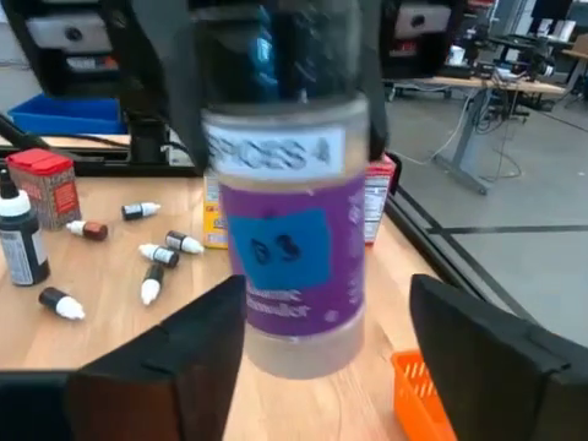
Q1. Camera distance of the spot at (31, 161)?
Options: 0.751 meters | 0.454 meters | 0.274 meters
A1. 0.454 meters

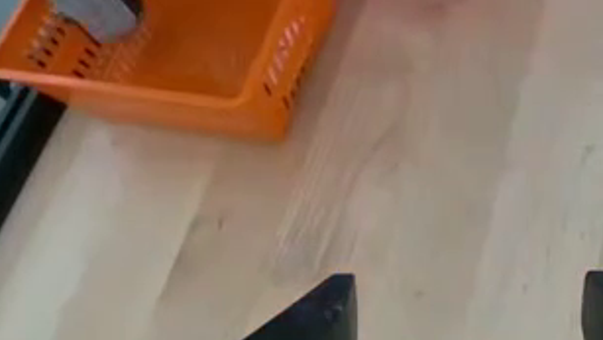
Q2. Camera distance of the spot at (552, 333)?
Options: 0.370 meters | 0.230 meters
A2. 0.230 meters

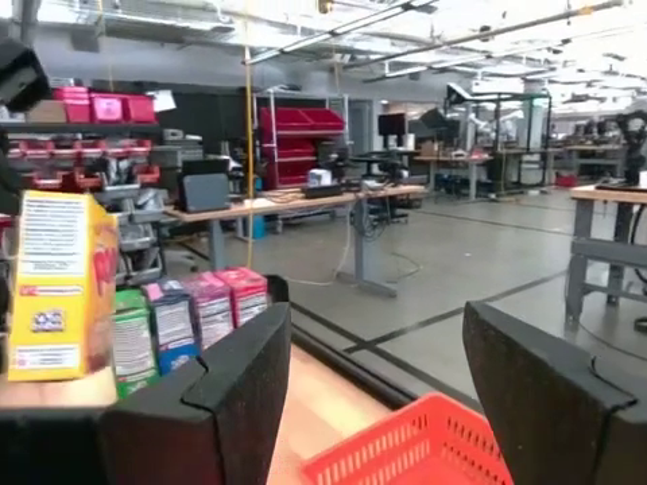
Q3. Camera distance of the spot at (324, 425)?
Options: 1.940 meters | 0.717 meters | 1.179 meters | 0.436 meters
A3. 0.436 meters

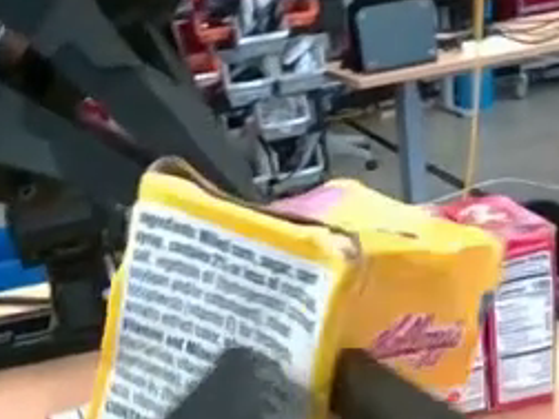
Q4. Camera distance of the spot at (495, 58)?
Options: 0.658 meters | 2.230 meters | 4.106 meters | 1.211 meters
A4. 2.230 meters

